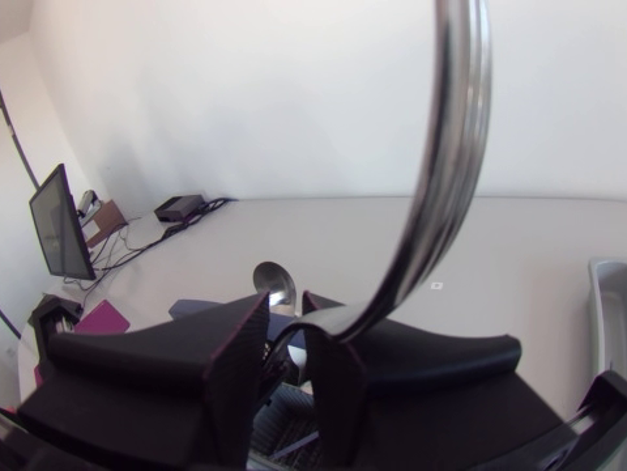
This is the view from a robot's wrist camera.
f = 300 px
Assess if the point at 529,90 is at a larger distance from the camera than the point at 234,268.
No.

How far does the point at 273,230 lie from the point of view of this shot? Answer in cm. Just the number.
75.0

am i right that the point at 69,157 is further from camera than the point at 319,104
Yes.

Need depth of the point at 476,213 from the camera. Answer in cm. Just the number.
53.3

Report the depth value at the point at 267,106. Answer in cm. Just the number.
73.4

